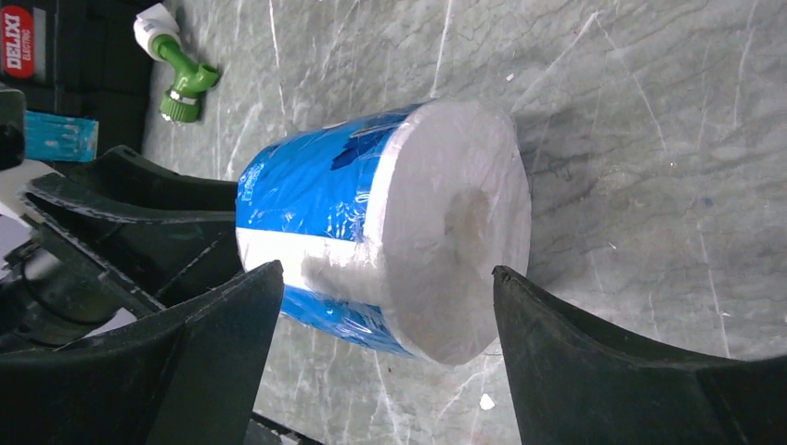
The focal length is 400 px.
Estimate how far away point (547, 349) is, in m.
0.092
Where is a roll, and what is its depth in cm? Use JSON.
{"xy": [383, 198], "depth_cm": 12.7}
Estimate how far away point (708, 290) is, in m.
0.159
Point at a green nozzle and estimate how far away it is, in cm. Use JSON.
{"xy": [195, 74], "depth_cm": 42.5}
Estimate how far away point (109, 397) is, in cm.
6.3
